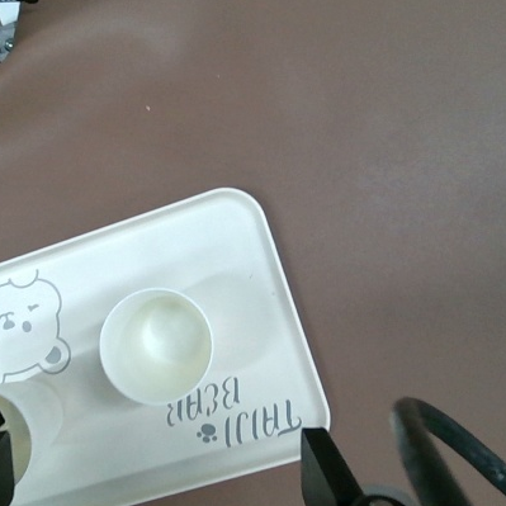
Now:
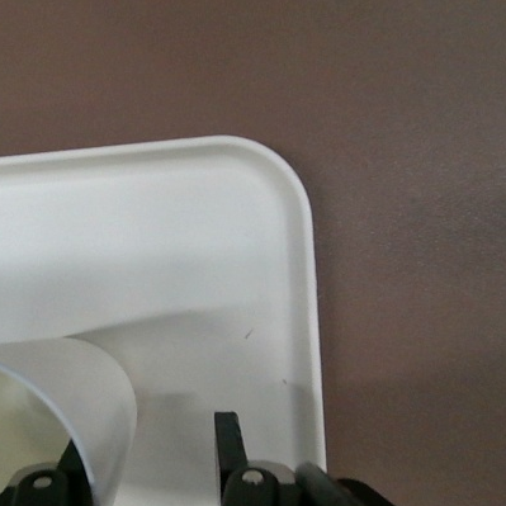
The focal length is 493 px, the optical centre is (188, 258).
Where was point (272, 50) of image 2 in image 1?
[227, 144]
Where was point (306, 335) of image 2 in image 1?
[276, 269]
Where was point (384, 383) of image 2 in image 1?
[319, 282]
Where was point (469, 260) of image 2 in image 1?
[341, 216]
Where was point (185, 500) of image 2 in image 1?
[241, 364]
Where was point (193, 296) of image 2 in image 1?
[220, 265]
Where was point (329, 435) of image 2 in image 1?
[300, 314]
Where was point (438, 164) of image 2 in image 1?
[315, 177]
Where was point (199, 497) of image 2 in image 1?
[248, 360]
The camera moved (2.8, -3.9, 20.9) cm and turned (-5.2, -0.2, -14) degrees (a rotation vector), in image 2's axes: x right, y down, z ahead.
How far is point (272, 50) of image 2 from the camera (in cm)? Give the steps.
Same point in image 1: (227, 144)
Lens distortion: small
Without the rotation = (227, 144) rotated by (5.2, 0.2, 14) degrees = (262, 110)
Parallax in y = 110 - 50 = 60 px
Pixels from centre = 110 - 258 = -148 px
Depth = (focal length * move down - pixels from centre * move ahead) / parallax = (493 * (-3.9) - (-148) * 20.9) / 60 = (-1922.7 - (-3093.2)) / 60 = 1170.5 / 60 = 19.5 cm
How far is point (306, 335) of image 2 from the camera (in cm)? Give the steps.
Same point in image 1: (276, 269)
Lens distortion: small
Without the rotation = (276, 269) rotated by (5.2, 0.2, 14) degrees = (278, 246)
Parallax in y = 246 - 335 = -89 px
Pixels from centre = 246 - 258 = -12 px
Depth = (focal length * move down - pixels from centre * move ahead) / parallax = (493 * (-3.9) - (-12) * 20.9) / (-89) = (-1922.7 - (-250.8)) / (-89) = -1671.9 / (-89) = 18.8 cm
